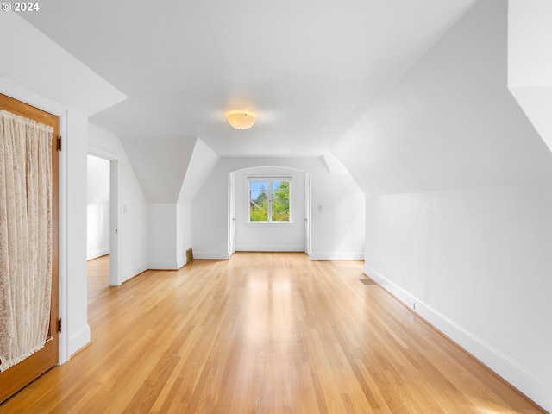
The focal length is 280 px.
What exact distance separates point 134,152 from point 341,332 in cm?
426

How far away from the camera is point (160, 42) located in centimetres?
191

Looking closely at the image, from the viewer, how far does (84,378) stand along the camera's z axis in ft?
7.08

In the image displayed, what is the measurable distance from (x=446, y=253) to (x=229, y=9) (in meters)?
2.93

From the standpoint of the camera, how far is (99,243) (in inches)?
289

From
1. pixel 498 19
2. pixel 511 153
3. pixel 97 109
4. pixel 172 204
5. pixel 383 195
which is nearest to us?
pixel 498 19

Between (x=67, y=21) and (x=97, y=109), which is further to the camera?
(x=97, y=109)

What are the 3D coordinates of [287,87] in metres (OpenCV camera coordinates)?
(0.11, -1.13, 2.65)

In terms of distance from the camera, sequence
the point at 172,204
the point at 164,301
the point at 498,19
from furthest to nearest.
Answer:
the point at 172,204, the point at 164,301, the point at 498,19

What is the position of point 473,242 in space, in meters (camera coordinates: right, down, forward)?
(1.80, 0.33, 2.56)

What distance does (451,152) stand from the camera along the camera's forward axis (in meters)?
2.50

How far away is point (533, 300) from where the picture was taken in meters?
1.95

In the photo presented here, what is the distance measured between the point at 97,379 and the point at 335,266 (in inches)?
189

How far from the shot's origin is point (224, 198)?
677 centimetres

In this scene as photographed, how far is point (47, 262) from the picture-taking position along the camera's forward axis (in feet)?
7.22

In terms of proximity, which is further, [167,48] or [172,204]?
[172,204]

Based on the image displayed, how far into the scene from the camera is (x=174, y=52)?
203 centimetres

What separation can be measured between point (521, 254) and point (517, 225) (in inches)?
8.3

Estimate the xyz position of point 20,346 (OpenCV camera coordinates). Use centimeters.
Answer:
(-178, 97, 195)

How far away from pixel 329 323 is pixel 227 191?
14.3ft

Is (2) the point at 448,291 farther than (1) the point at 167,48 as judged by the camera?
Yes

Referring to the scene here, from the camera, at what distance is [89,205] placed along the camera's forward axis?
23.5 feet

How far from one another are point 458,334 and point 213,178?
5557 millimetres
